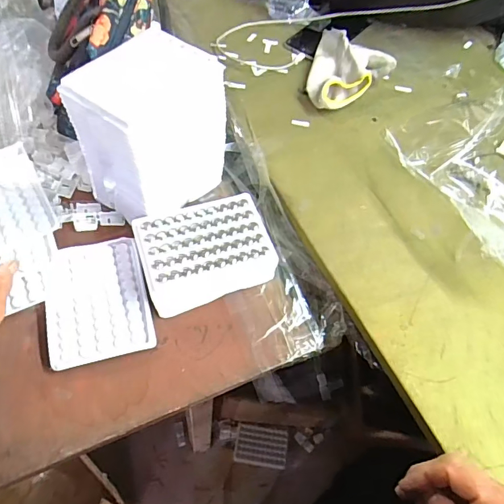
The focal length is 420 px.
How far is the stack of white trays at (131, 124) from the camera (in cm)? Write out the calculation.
Endpoints: (126, 41), (183, 206)
True span ≈ 18.6 cm
Span in the image = √((183 - 126)² + (206 - 41)²) = 175 px
Depth = focal length · true span / span in the image = 420 · 18.6 / 175 = 44.6 cm
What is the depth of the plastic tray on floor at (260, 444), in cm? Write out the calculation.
Endpoints: (234, 442), (287, 450)
True span ≈ 12.9 cm
Span in the image = √((287 - 234)² + (450 - 442)²) = 54 px
Depth = focal length · true span / span in the image = 420 · 12.9 / 54 = 100.3 cm
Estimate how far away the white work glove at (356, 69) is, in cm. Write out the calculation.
Endpoints: (357, 44), (322, 109)
True span ≈ 10.2 cm
Span in the image = √((357 - 322)² + (109 - 44)²) = 74 px
Depth = focal length · true span / span in the image = 420 · 10.2 / 74 = 57.9 cm
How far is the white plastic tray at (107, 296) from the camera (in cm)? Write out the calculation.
Endpoints: (80, 245), (103, 360)
True span ≈ 11.8 cm
Span in the image = √((103 - 80)² + (360 - 245)²) = 117 px
Depth = focal length · true span / span in the image = 420 · 11.8 / 117 = 42.4 cm
